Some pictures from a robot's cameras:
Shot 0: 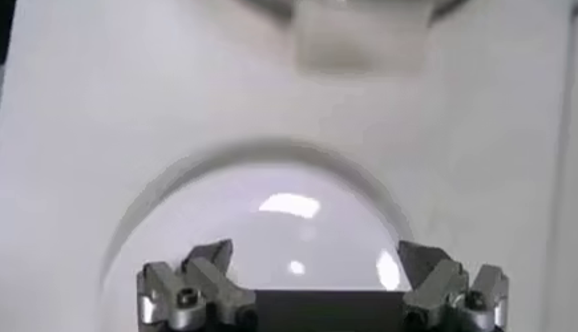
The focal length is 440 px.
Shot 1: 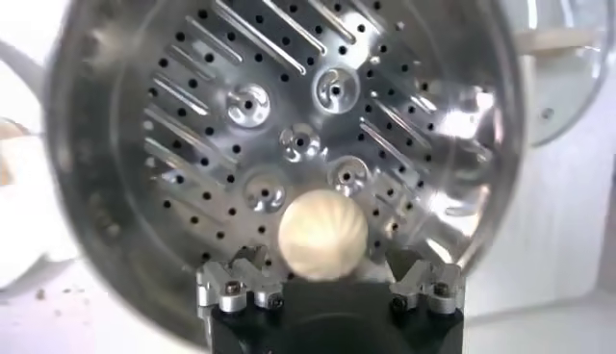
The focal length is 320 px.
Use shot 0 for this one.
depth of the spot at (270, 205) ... 43.1 centimeters
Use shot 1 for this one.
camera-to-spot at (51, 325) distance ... 40.9 centimeters
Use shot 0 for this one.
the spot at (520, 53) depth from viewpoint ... 48.0 centimeters
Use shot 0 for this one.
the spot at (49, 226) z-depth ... 41.6 centimeters
